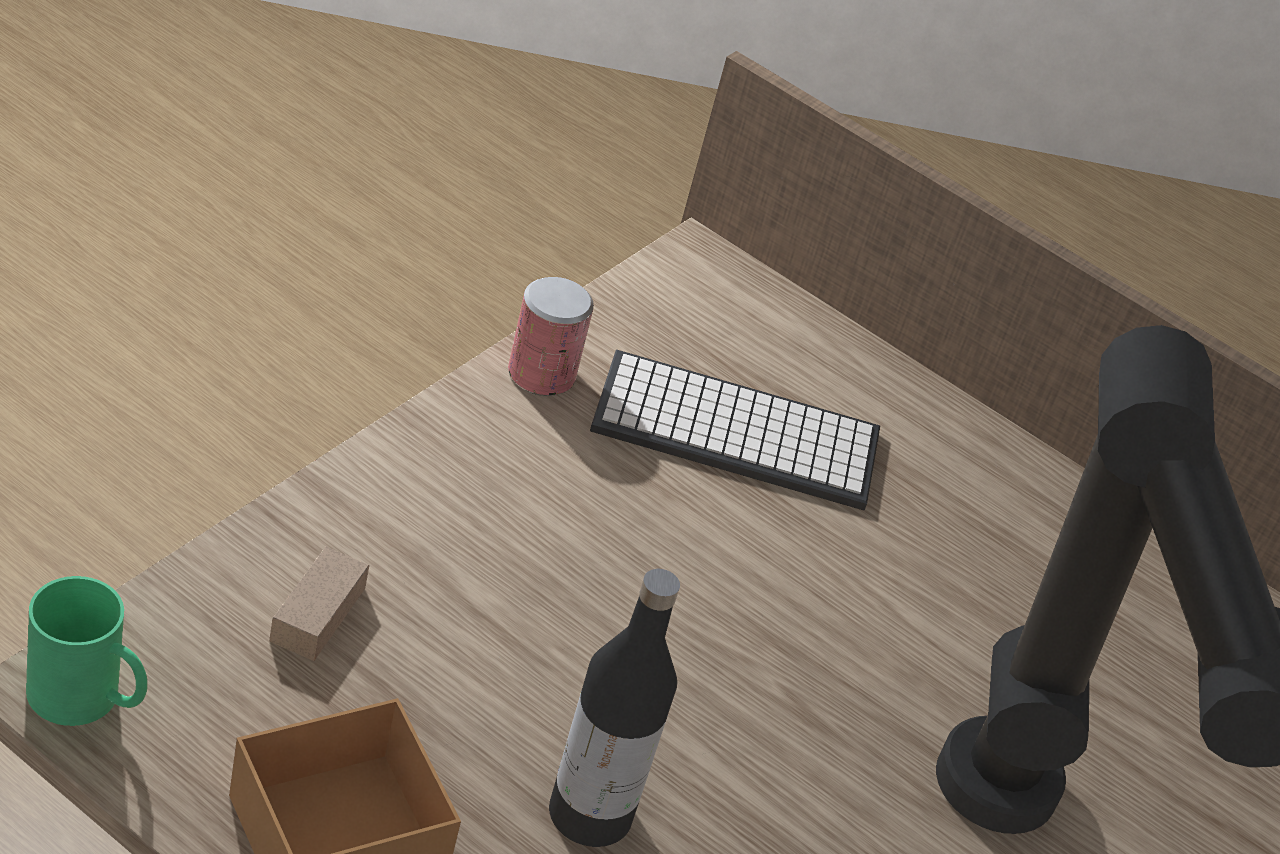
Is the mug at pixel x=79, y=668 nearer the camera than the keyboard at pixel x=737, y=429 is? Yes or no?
yes
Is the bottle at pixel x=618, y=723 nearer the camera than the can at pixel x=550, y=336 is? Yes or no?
yes
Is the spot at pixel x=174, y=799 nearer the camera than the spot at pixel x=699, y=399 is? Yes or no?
yes
